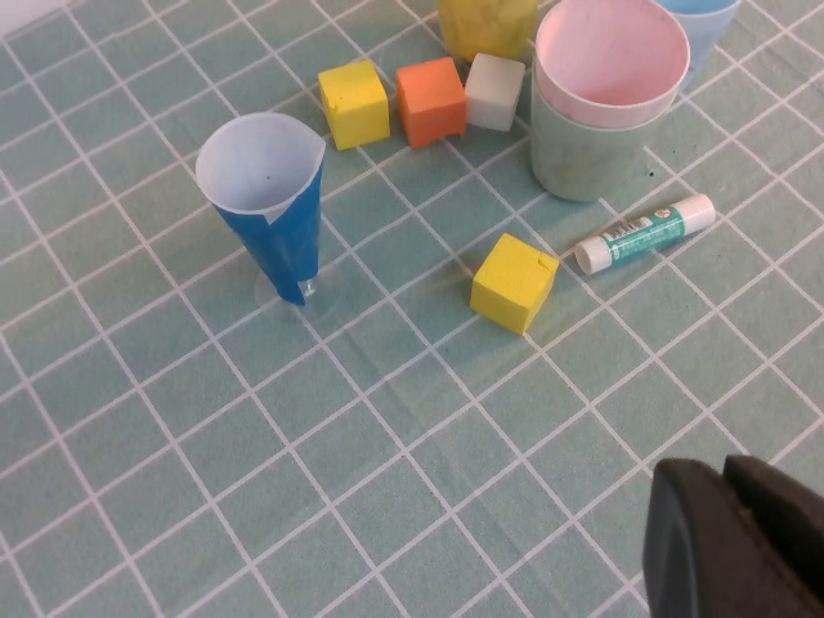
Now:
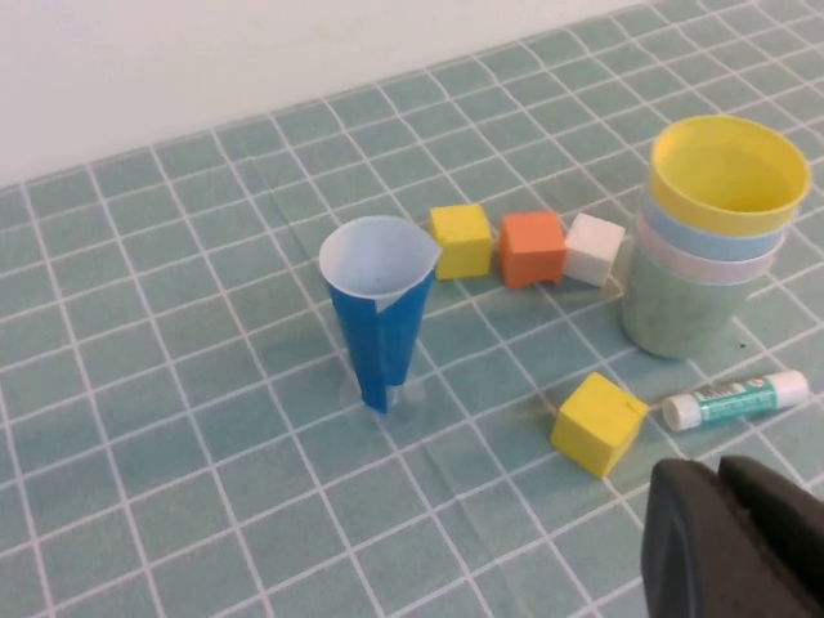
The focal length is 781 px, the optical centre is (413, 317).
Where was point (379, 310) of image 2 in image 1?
[270, 222]
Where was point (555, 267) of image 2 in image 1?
[458, 119]
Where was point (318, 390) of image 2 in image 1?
[232, 291]
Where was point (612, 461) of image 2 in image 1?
[529, 318]
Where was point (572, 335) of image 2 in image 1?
[482, 190]
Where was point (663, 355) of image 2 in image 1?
[574, 199]
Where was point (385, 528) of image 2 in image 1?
[320, 419]
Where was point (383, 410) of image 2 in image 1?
[300, 302]
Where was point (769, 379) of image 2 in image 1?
[675, 207]
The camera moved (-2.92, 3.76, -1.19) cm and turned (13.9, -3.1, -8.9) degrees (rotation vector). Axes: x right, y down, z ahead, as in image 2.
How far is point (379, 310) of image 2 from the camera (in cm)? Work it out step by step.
Match in image 1: (270, 222)
Lens distortion: small
Corrected for the turn = (270, 222) rotated by (-13.9, 3.1, 8.9) degrees = (315, 394)
Disparity in y = 394 - 310 = 84 px
Pixels from centre = 394 - 317 = 77 px
Depth = (focal length * move down - pixels from centre * move ahead) / disparity = (781 * 3.76 - 77 * (-1.19)) / 84 = (2936.56 - (-91.63)) / 84 = 3028.19 / 84 = 36.0 cm
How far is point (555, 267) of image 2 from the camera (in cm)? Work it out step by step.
Match in image 1: (458, 119)
Lens distortion: small
Corrected for the turn = (458, 119) rotated by (-13.9, 3.1, 8.9) degrees = (514, 324)
Disparity in y = 324 - 267 = 57 px
Pixels from centre = 324 - 317 = 7 px
Depth = (focal length * move down - pixels from centre * move ahead) / disparity = (781 * 3.76 - 7 * (-1.19)) / 57 = (2936.56 - (-8.33)) / 57 = 2944.89 / 57 = 51.7 cm
